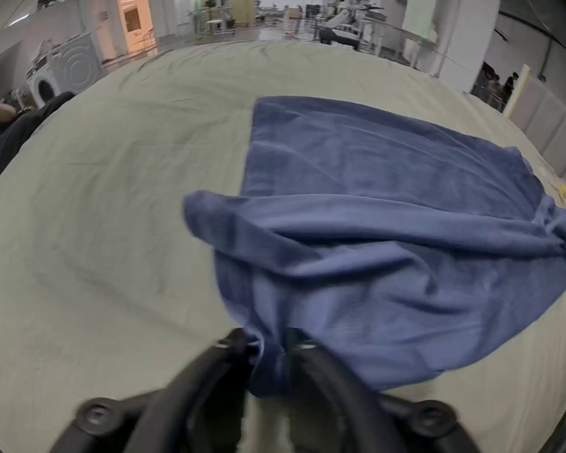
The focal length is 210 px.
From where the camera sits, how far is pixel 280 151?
0.611ft

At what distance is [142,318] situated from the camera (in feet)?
0.338

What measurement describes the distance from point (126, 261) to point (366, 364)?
0.554ft

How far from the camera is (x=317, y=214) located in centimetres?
13.9

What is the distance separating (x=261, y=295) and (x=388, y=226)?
0.309ft

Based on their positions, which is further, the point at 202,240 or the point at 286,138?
the point at 286,138

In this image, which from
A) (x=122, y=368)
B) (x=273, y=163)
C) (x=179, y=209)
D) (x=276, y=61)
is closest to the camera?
(x=122, y=368)

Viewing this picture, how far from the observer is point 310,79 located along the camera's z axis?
0.323 m

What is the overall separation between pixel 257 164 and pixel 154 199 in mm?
91

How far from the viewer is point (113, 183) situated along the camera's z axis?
0.536ft

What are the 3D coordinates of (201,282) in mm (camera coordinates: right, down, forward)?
(-49, 34, 120)

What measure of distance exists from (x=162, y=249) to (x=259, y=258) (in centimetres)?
6.9

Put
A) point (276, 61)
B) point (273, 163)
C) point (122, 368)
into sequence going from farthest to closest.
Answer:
point (276, 61), point (273, 163), point (122, 368)

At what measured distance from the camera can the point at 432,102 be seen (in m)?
0.361

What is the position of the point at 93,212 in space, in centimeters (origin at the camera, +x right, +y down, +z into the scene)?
(-17.1, -1.5, 14.3)

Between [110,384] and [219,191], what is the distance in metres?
0.158

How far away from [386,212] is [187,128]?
0.220 meters

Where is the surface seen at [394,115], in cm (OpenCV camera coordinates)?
(15.4, -15.1, 24.5)

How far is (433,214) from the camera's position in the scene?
0.142 metres

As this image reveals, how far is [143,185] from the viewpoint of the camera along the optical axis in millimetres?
163

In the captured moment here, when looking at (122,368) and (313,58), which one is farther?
(313,58)

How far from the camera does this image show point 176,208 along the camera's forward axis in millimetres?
150

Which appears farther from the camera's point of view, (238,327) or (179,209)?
(179,209)
